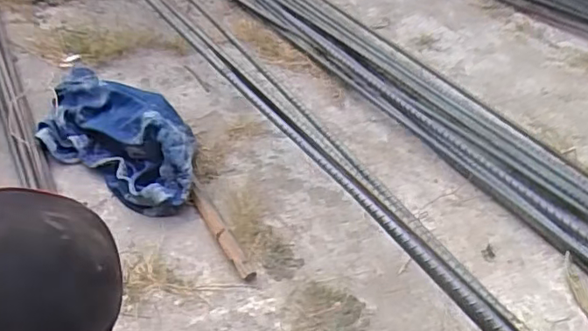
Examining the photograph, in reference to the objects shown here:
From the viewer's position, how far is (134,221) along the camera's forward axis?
81.3cm

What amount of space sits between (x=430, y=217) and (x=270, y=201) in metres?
0.233

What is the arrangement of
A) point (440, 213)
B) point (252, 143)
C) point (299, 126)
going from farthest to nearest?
point (252, 143) → point (440, 213) → point (299, 126)

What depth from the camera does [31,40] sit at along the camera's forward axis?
1.229 m

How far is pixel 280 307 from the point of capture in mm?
705

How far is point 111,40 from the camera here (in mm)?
1194

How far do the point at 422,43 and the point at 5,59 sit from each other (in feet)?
2.786

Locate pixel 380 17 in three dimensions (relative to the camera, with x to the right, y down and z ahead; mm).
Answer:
(189, -324, 1249)

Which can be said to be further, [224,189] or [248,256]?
[224,189]

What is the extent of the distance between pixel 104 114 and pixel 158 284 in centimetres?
32.3

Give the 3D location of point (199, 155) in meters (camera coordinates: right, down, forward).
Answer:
(-0.153, -0.016, 0.919)

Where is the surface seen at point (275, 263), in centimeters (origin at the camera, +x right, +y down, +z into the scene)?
(-2.5, 13.0, 75.7)

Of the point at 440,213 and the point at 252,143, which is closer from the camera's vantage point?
the point at 440,213

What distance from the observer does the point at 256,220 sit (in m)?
0.813

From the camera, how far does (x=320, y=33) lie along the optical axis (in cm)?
117.3

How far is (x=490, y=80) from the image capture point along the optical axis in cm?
109.0

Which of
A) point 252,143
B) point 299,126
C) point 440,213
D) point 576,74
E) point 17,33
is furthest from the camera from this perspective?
point 17,33

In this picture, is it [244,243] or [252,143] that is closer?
[244,243]

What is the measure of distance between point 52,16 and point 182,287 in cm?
90.4

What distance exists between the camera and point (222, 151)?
0.932 m

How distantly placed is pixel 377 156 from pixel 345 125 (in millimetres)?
86

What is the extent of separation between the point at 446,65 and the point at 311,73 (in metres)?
0.269

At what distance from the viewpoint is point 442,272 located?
0.553 metres
